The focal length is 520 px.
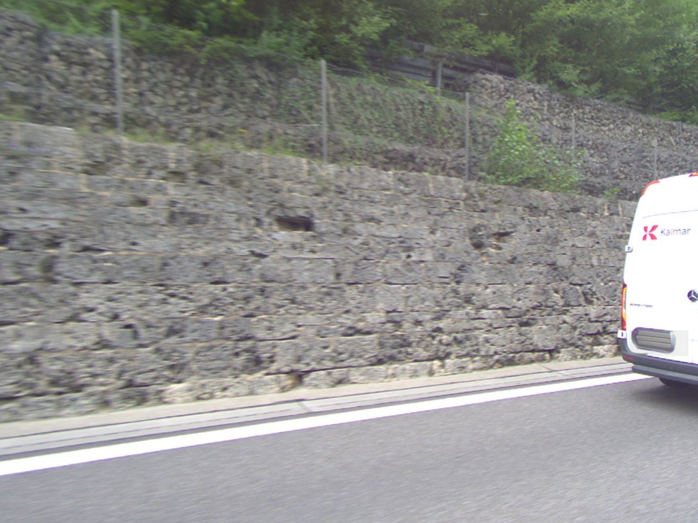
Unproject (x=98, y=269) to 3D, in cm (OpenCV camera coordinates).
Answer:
(-252, 8, 548)

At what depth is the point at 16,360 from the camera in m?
5.05

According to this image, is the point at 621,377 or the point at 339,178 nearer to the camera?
the point at 621,377

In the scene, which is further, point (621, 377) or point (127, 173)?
point (127, 173)

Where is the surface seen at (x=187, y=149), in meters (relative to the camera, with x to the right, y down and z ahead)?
(-1.84, -1.24, 6.19)

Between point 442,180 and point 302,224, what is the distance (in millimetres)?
2355

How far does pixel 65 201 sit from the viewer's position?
5544 mm

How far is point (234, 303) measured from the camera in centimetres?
597

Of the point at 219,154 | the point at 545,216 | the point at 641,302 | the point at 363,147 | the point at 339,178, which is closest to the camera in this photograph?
the point at 641,302

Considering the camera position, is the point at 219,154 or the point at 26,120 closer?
the point at 26,120

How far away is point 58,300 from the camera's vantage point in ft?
17.3

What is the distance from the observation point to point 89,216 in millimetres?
5621

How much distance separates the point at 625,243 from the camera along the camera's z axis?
4.91 metres

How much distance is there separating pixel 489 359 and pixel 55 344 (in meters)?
5.39

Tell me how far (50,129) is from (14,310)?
1829mm

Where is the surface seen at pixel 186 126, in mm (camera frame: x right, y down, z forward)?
(-2094, -1684, 7003)

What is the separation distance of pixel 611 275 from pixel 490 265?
2883 millimetres

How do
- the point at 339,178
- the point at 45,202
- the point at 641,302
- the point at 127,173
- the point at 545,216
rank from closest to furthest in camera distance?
1. the point at 641,302
2. the point at 45,202
3. the point at 127,173
4. the point at 339,178
5. the point at 545,216

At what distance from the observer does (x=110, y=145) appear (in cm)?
589

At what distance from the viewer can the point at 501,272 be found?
789 centimetres

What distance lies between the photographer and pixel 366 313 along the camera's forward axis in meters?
6.71

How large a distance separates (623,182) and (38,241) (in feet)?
18.9

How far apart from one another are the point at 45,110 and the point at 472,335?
19.6 feet
